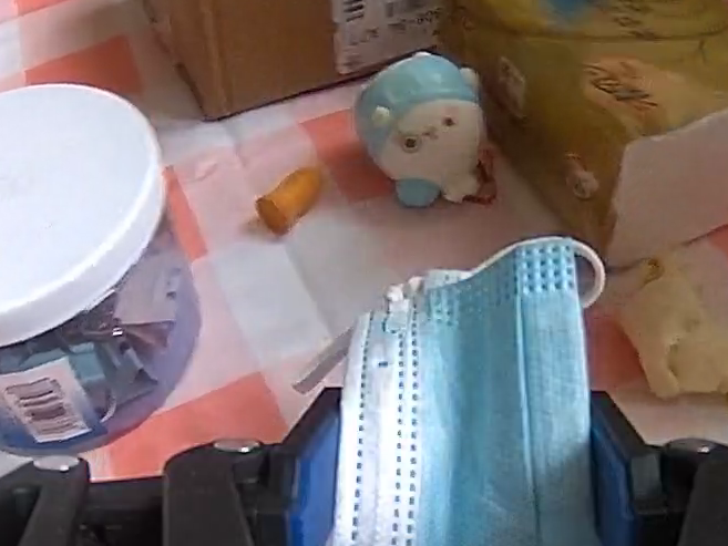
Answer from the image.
Does the small blue-capped plush toy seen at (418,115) have a width smaller than 3 centimetres?
no
Judging by the image, which way, down or up, should the blue face mask go to reach the white lid?
up
If the white lid seen at (23,205) had to go to where the small blue-capped plush toy seen at (418,115) is, what would the move be in the camera's left/right, up/down and forward/back directions? I need it in centimetres. Round it.
right by 11, then up by 3, then forward by 8
